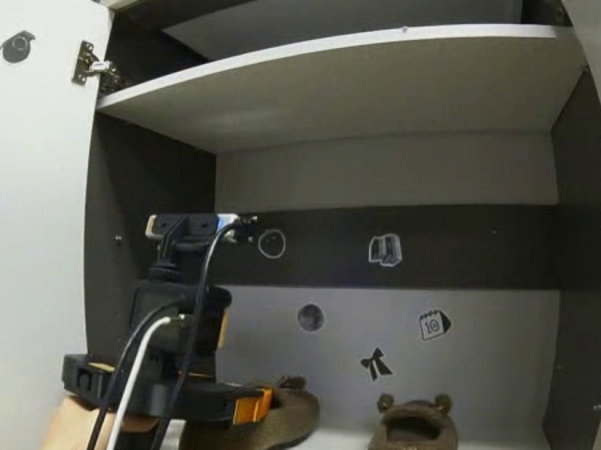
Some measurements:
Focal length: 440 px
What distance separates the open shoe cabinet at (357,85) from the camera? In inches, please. Around 16.6 in
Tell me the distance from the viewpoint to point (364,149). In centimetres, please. Around 60.2 cm
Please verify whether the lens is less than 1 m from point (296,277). Yes
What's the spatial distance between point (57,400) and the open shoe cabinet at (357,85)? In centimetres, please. Around 47.4 cm
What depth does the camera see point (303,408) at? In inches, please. Around 18.0 in
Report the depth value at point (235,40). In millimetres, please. Around 605 mm
